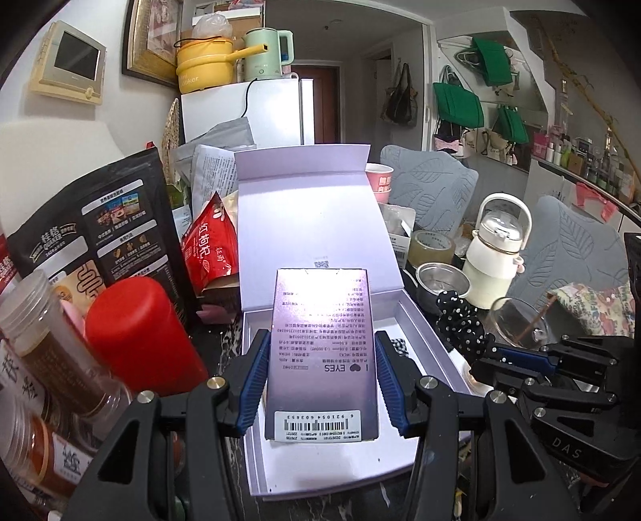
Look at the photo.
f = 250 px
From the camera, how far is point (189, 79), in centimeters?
Roughly 57.9 centimeters

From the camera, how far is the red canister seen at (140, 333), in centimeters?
Roughly 16.1 centimeters

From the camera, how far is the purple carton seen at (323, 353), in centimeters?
Roughly 10.8 centimeters

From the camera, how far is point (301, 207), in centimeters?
Roughly 36.4 centimeters

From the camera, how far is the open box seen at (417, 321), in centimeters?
Roughly 29.9 centimeters

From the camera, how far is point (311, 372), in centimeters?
Roughly 10.3 centimeters

